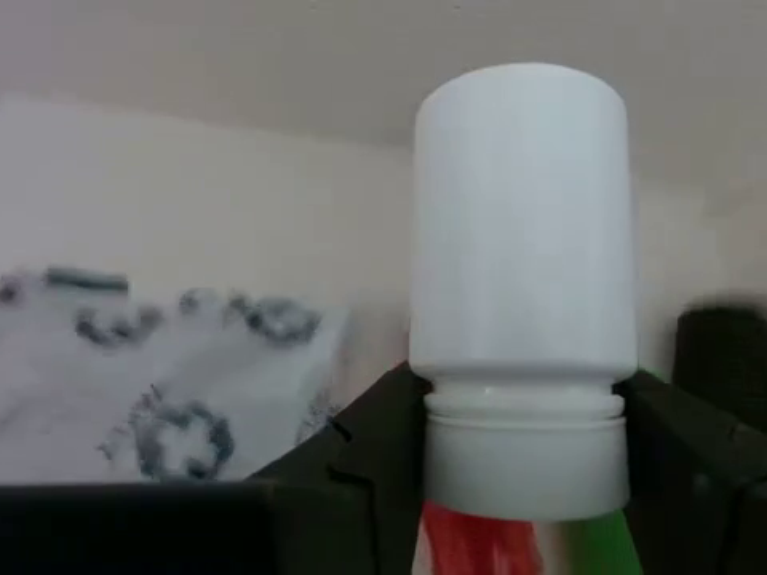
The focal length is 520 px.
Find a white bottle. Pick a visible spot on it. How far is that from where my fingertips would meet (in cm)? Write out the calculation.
Where the fingertips would meet: pixel (512, 379), depth ≈ 10.9 cm
White bottle: pixel (521, 288), depth ≈ 8.4 cm
Forward = object depth - fingertip depth = 8.4 - 10.9 = -2.5 cm
Right of the fingertips ≈ -0.1 cm
Down from the fingertips ≈ -1.9 cm
Straight-line distance = sqrt(forward^2 + right^2 + down^2) = sqrt((-2.5)^2 + (-0.1)^2 + (-1.9)^2) = 3.1 cm
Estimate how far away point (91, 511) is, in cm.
3.5
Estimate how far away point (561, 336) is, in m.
0.082
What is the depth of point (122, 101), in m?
0.212
